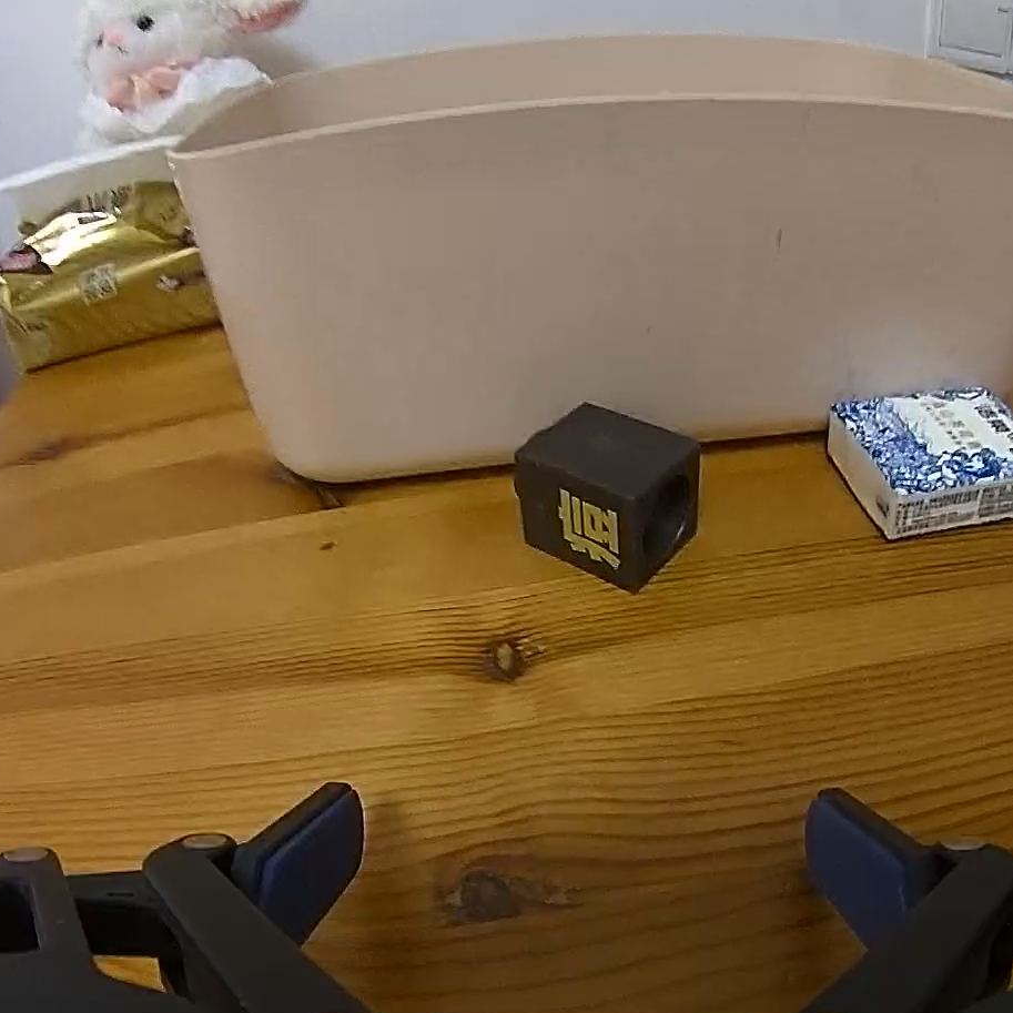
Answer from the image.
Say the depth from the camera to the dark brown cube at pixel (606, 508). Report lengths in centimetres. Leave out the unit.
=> 21.0
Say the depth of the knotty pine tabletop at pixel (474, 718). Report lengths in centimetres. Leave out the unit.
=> 19.7
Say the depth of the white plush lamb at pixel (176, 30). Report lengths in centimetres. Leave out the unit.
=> 36.6
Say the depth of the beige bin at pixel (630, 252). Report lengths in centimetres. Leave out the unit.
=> 20.6
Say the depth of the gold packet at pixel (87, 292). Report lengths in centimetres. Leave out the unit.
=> 35.0
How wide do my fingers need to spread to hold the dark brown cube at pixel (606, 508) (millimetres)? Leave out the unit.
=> 56
